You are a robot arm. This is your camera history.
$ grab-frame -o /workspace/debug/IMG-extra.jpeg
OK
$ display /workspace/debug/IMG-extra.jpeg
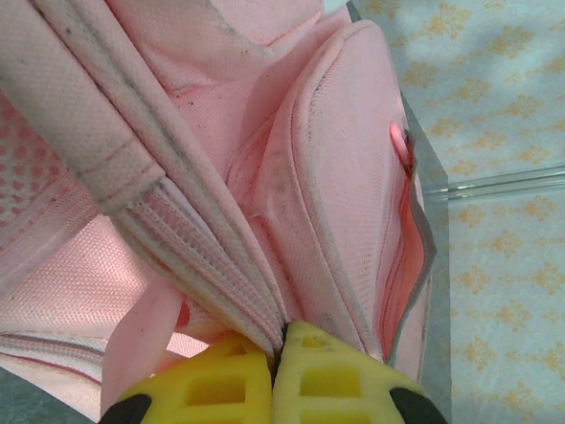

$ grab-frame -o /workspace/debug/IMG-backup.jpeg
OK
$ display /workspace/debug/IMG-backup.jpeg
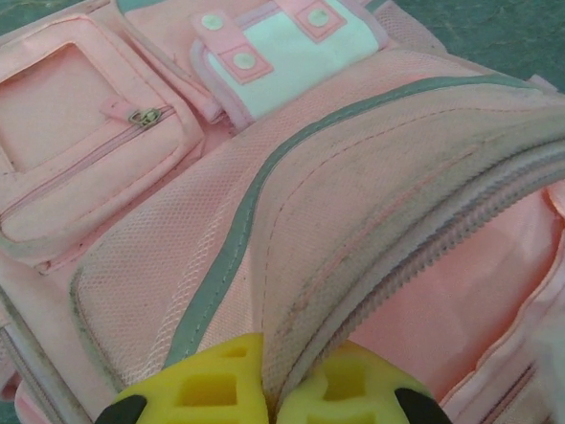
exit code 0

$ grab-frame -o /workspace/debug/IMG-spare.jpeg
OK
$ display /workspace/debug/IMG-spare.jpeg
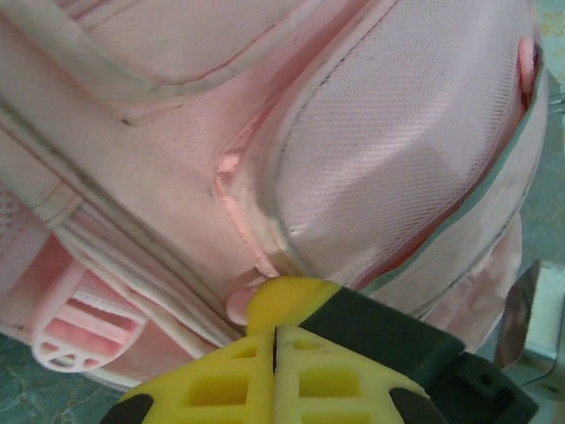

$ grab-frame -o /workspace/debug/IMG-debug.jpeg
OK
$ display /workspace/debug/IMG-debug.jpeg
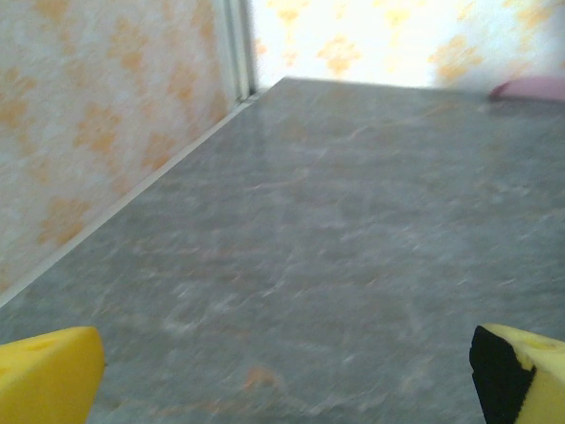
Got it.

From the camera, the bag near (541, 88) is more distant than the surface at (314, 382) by 255 mm.
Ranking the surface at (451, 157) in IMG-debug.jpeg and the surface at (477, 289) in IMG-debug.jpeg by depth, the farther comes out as the surface at (451, 157) in IMG-debug.jpeg.
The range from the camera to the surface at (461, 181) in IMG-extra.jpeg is 837 mm.
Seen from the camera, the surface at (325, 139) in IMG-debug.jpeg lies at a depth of 389 mm.
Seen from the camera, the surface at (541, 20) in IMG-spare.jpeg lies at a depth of 508 mm.
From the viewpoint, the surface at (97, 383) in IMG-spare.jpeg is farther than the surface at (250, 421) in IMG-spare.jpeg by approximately 101 mm.
